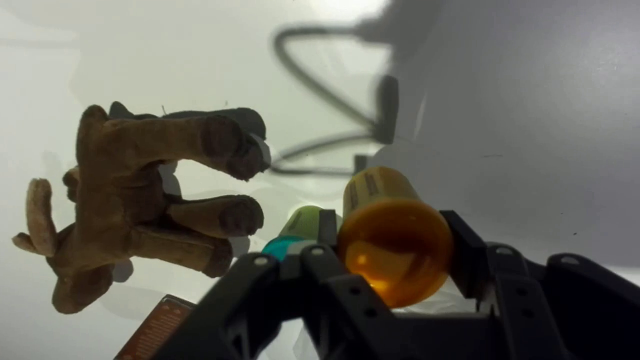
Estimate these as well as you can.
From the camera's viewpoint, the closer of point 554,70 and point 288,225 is point 554,70.
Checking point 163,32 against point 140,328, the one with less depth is point 163,32.
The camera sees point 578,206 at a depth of twenty-four centimetres.
